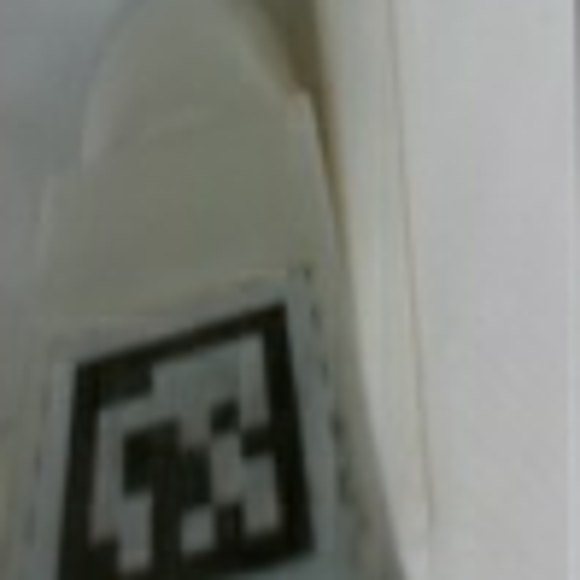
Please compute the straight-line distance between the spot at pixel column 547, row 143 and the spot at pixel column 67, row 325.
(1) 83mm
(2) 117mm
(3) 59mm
(3) 59mm
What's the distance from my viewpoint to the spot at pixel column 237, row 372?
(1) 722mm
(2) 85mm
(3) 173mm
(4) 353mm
(2) 85mm
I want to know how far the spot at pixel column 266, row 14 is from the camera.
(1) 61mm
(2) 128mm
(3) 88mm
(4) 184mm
(2) 128mm
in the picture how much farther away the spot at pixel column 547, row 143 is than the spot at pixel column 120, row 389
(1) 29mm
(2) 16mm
(1) 29mm
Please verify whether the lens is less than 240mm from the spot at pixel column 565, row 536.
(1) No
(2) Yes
(2) Yes
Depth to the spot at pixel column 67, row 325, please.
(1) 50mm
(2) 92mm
(2) 92mm
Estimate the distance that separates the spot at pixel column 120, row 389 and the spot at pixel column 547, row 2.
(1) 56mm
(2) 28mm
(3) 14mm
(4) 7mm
(1) 56mm
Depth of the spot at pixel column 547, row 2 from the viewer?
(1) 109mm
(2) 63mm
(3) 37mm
(1) 109mm
